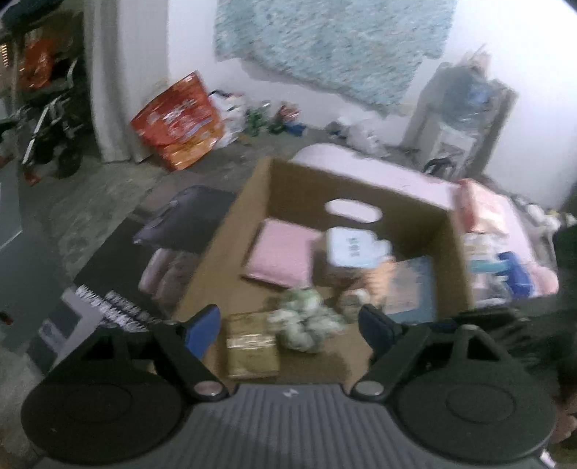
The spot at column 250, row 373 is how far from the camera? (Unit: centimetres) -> 26 centimetres
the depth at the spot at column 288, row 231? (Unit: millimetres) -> 401 millimetres
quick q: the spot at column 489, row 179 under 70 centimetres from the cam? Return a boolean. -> false
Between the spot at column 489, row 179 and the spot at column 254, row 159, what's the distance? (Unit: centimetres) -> 170 centimetres
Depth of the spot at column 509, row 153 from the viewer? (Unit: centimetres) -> 146 centimetres
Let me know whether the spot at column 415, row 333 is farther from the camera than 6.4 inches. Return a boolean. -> false
